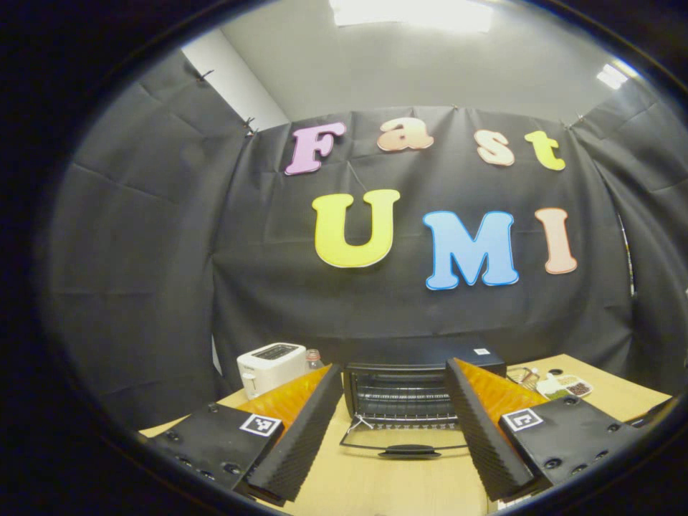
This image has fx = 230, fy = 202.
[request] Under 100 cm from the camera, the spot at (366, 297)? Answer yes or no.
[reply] yes
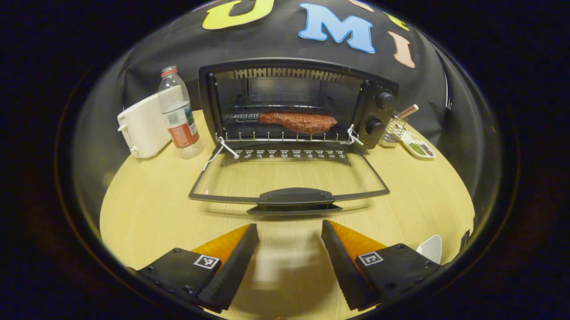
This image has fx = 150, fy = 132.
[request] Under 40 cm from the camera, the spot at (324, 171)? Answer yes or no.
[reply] yes
